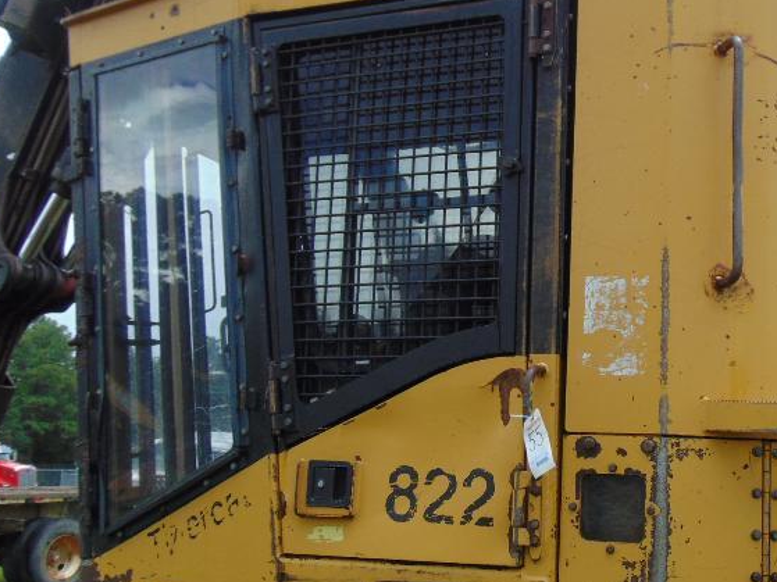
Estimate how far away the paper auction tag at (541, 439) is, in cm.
341.4
